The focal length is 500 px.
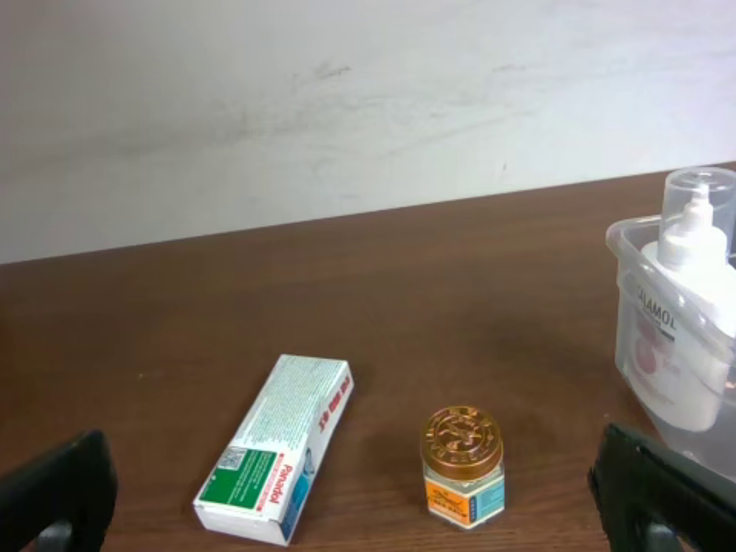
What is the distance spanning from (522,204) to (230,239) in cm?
35.3

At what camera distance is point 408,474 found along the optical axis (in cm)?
28.6

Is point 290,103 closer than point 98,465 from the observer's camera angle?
No

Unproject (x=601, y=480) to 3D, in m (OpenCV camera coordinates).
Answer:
(0.044, 0.038, 0.094)

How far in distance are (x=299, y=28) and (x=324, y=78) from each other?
0.186 feet

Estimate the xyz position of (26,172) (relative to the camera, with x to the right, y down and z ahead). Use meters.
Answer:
(-0.423, -0.128, 0.604)

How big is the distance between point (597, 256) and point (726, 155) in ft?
0.927

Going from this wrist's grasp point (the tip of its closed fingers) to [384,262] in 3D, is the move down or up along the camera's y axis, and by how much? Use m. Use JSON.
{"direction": "up", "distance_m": 0.047}

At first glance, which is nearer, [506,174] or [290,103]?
[290,103]

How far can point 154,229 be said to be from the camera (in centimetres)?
64.0

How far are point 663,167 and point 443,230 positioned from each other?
11.27 inches

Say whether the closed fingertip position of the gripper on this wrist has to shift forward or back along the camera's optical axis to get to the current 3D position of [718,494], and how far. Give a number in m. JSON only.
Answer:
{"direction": "back", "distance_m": 0.028}

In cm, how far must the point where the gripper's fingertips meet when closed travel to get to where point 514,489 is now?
20.7

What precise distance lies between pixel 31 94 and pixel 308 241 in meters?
0.360

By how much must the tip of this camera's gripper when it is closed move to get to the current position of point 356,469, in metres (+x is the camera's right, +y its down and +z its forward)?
(-0.004, 0.081, 0.199)

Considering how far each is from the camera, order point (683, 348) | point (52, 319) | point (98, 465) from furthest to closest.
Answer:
point (52, 319) → point (683, 348) → point (98, 465)

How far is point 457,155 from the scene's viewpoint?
0.594m

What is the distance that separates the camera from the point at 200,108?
0.568 m

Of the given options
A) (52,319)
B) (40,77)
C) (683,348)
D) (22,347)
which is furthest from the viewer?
(40,77)

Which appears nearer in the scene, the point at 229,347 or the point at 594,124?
the point at 229,347

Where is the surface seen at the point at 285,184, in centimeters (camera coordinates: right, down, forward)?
(-10.1, -11.2, 61.1)

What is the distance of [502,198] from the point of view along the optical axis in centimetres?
60.2

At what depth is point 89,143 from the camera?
587mm

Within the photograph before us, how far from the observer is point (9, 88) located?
0.557 m

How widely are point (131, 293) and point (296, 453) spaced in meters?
0.349

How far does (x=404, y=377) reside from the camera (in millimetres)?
357

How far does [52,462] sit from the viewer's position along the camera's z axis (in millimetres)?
77
